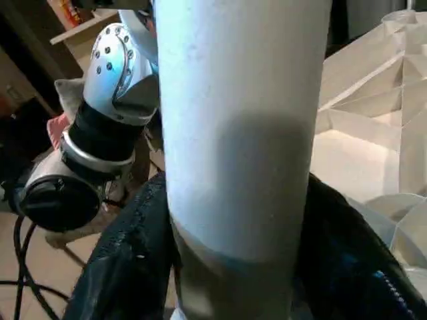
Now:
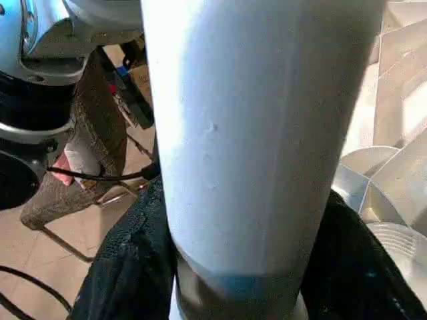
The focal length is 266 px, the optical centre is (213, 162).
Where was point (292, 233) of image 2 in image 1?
on the gripper
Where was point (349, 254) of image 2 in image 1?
on the gripper
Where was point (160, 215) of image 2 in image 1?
on the gripper
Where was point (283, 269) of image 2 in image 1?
on the gripper
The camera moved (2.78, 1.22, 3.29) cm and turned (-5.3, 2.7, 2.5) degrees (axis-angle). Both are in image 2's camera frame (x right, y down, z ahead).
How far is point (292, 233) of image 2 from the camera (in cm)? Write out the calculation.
Match in image 1: it moves with the camera, so can't triangulate
Depth ≈ 6.2 cm
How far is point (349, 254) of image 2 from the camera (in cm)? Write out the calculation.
Match in image 1: it moves with the camera, so can't triangulate
Depth ≈ 6.4 cm
